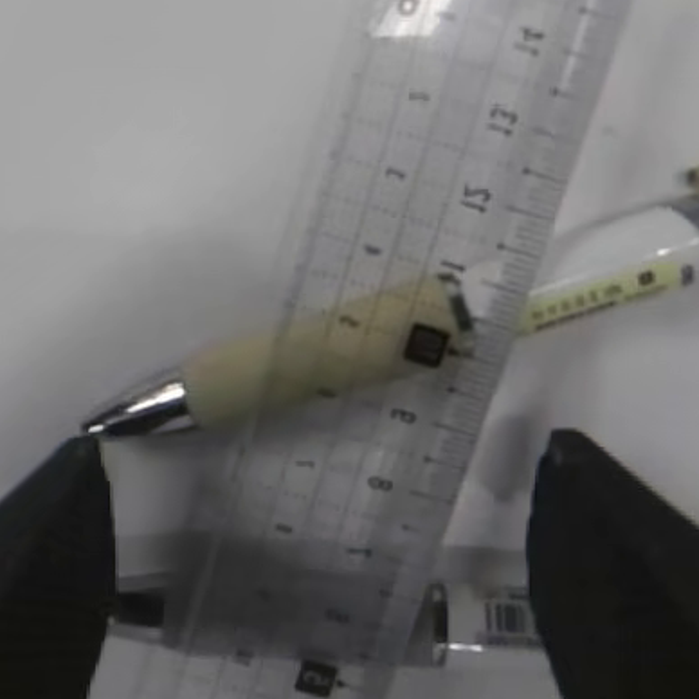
Give the end-effector-frame move to the cream-grip pen located at x=460, y=326, all three parts. Measure in cm. A rough figure will do. Reply in plain English.
=> That's 2 cm right, 2 cm up and 0 cm forward.
how far is the ruler located at x=438, y=290 away from the gripper tips
Measure in cm. A rough figure will do. Reply in plain English.
=> The ruler located at x=438, y=290 is 3 cm away.
